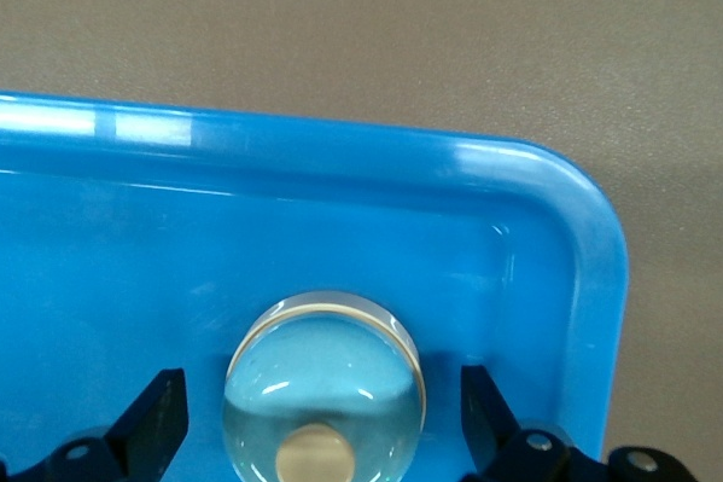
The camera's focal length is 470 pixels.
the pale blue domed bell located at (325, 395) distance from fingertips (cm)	4.3
